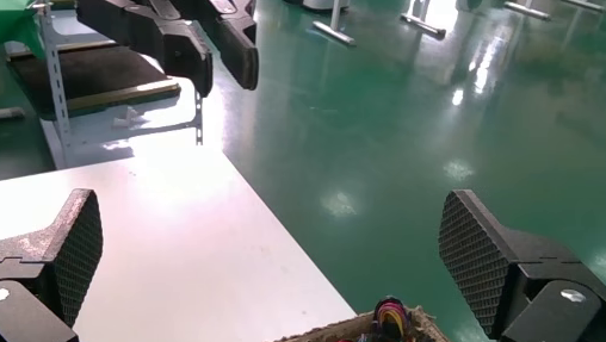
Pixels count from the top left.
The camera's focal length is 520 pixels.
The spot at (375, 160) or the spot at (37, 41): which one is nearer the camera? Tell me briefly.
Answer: The spot at (37, 41) is nearer.
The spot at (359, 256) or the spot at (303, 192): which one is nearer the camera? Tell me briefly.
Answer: The spot at (359, 256) is nearer.
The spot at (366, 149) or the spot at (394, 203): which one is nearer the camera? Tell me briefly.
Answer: The spot at (394, 203) is nearer.
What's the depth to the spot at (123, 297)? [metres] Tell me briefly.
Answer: Roughly 0.64 m.
